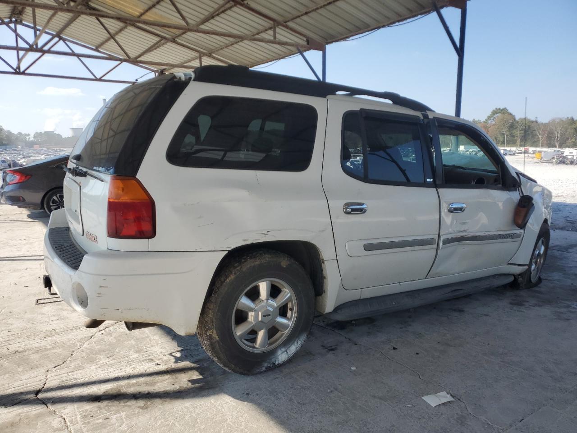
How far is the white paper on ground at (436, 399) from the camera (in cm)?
262.2
